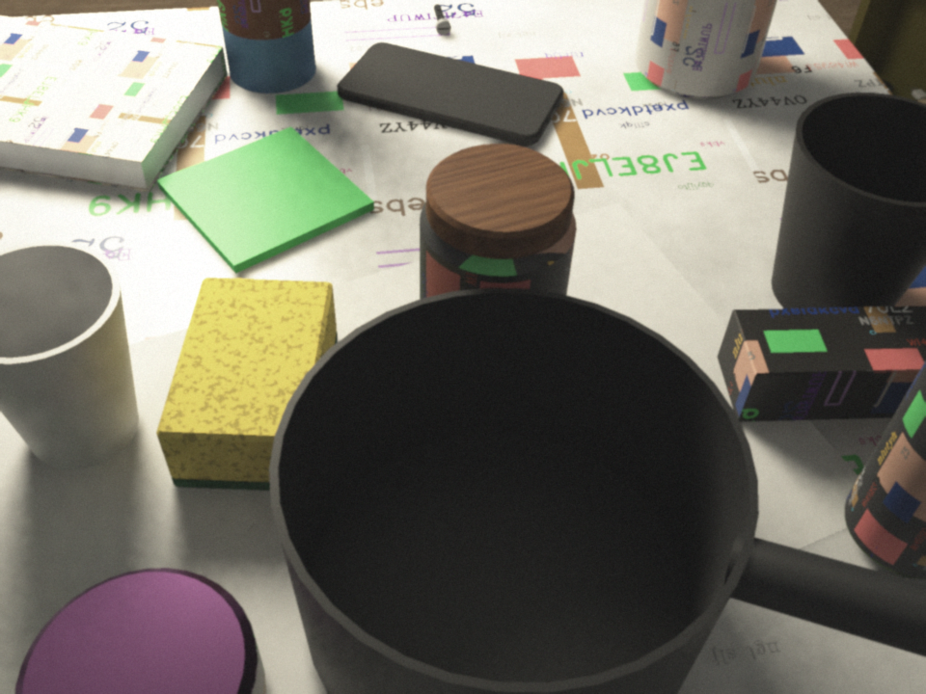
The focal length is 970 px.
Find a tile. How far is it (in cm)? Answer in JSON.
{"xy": [264, 198], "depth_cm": 57.1}
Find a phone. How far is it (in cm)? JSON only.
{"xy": [452, 93], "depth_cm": 64.7}
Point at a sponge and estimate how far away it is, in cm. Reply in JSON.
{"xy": [241, 377], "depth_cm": 43.3}
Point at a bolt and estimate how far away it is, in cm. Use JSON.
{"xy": [442, 21], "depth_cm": 70.3}
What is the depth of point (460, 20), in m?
0.727
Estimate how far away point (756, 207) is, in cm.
58.8
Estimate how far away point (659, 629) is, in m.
0.396
